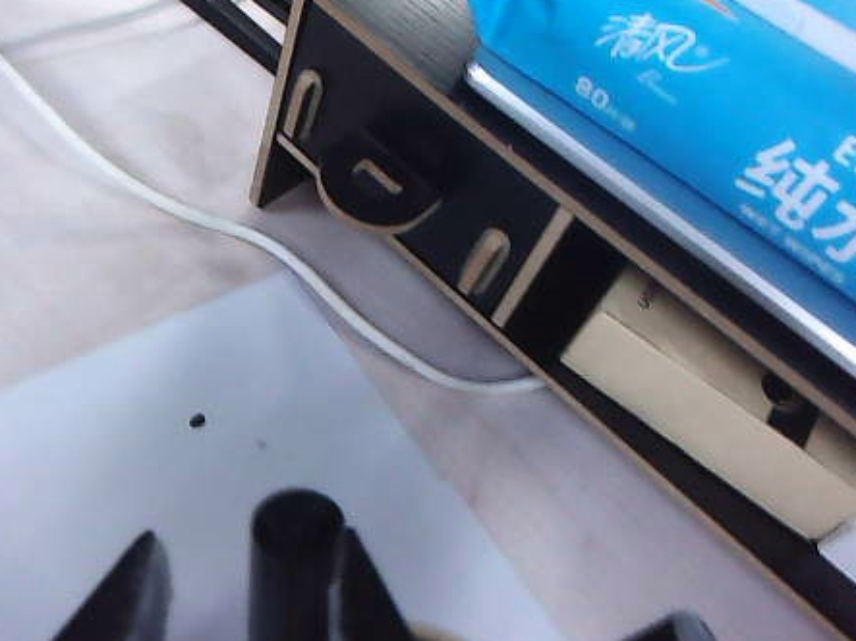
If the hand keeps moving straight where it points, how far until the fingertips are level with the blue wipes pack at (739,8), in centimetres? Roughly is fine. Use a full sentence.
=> The forward offset of the blue wipes pack at (739,8) from the gripper's fingertips along the gripper's axis is 15 cm.
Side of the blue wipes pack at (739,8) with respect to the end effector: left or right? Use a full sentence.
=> In the photo, the blue wipes pack at (739,8) is found to the right of the gripper.
